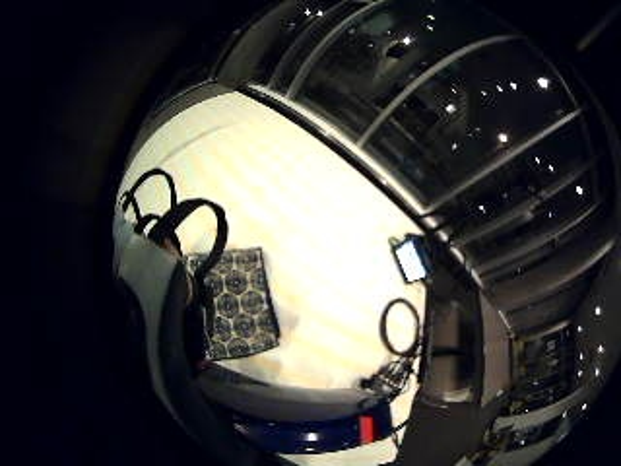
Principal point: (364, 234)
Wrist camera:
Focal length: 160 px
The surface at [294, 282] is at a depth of 0.28 m.
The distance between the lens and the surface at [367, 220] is 0.50 m.
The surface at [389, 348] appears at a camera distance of 0.32 m.
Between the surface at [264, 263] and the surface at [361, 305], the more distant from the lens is the surface at [361, 305].
